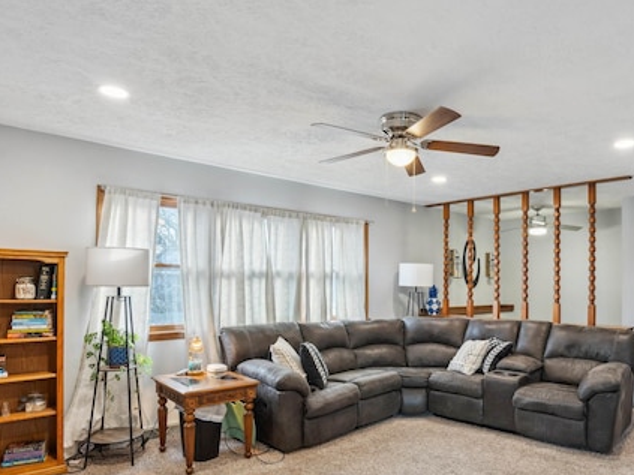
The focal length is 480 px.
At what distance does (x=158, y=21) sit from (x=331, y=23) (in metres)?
0.78

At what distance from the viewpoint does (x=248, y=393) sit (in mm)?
3826

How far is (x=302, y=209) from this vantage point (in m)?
5.74

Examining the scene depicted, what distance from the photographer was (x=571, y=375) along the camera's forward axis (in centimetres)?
426

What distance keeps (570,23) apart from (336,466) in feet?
10.5

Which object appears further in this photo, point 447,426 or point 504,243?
point 504,243

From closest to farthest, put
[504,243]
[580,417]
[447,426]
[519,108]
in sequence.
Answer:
[519,108], [580,417], [447,426], [504,243]

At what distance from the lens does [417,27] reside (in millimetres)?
2180

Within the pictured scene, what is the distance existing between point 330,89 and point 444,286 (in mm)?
4403

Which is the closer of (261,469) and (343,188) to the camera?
(261,469)

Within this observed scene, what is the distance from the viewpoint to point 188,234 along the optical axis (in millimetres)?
4804

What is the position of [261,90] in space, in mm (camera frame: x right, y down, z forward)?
(-319, -884, 3023)

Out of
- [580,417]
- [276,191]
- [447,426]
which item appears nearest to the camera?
[580,417]

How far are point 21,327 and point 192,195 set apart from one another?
184cm

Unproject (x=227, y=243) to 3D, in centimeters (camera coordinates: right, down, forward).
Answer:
(-89, 7, 503)

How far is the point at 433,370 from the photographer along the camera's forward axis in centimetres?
495

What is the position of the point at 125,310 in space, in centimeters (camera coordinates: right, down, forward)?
(-164, 65, 436)

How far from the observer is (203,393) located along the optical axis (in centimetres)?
362

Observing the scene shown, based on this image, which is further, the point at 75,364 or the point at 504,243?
the point at 504,243

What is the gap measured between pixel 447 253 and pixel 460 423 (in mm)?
2922

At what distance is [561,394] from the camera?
382cm

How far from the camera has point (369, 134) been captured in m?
3.60

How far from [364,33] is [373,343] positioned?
3.89m
